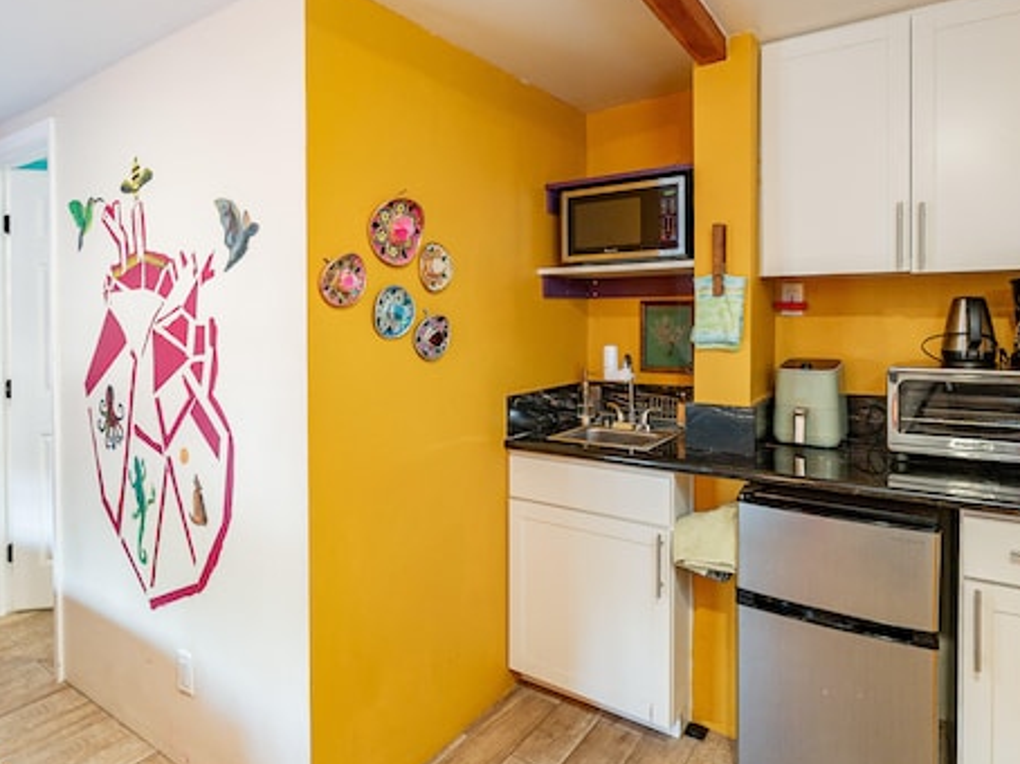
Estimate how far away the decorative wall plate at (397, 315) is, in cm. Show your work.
Edge pixels: (394, 284), (394, 339)
Real size ≈ 16.3 cm
Size in pixels = 339 − 284 = 55 px
Focal length ≈ 610 px
Depth = focal length × real size ÷ size in pixels = 610 × 16.3 ÷ 55 = 180.8 cm
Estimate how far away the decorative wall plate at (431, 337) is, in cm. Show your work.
Edge pixels: (431, 314), (431, 361)
Real size ≈ 15.1 cm
Size in pixels = 361 − 314 = 47 px
Depth = focal length × real size ÷ size in pixels = 610 × 15.1 ÷ 47 = 196.0 cm
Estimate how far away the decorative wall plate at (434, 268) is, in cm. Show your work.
Edge pixels: (435, 242), (435, 293)
Real size ≈ 16.6 cm
Size in pixels = 293 − 242 = 51 px
Depth = focal length × real size ÷ size in pixels = 610 × 16.6 ÷ 51 = 198.5 cm
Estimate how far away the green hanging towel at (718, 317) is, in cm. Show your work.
Edge pixels: (726, 275), (726, 350)
Real size ≈ 24.6 cm
Size in pixels = 350 − 275 = 75 px
Depth = focal length × real size ÷ size in pixels = 610 × 24.6 ÷ 75 = 200.1 cm
